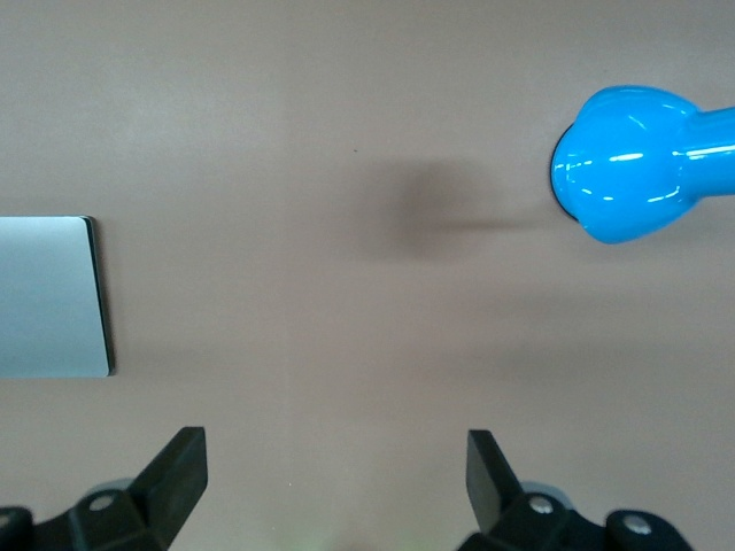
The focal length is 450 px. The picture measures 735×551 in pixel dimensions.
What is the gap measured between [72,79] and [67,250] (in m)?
0.206

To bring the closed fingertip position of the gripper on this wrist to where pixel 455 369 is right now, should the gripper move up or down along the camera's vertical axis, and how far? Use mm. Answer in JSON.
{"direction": "down", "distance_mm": 64}

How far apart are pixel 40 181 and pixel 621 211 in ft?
2.085

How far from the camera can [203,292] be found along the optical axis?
0.574 metres

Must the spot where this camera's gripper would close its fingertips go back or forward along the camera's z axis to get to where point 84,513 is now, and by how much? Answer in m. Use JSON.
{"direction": "back", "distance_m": 0.063}

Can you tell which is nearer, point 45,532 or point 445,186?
point 45,532

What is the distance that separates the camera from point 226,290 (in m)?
0.574

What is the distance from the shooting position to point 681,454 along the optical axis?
0.626 meters

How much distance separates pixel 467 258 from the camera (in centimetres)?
57.1

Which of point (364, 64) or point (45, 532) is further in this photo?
point (364, 64)

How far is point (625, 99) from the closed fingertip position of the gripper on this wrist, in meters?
0.301

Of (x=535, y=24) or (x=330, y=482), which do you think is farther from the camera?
(x=330, y=482)

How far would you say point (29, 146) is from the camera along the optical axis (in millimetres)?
537

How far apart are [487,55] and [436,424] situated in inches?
18.81

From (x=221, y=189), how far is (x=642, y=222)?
0.452 metres

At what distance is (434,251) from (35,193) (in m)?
0.505

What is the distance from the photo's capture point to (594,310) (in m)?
0.585

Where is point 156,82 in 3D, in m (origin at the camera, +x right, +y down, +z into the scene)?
(-0.255, -0.233, 0.526)

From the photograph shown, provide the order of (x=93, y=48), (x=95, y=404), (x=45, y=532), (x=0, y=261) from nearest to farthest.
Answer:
(x=45, y=532) → (x=93, y=48) → (x=0, y=261) → (x=95, y=404)

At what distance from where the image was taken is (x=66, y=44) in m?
0.518

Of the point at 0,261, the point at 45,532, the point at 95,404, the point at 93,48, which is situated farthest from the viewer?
the point at 95,404

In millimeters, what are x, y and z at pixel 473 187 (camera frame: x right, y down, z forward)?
(129, -112, 555)

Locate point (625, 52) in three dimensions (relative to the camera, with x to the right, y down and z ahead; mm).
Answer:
(305, -270, 527)

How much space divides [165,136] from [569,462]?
69.2 cm

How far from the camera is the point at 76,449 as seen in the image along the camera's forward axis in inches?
24.17

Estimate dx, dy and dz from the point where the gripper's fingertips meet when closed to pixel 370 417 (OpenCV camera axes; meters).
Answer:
(0.011, 0.133, 0.446)

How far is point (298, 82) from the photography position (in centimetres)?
52.9
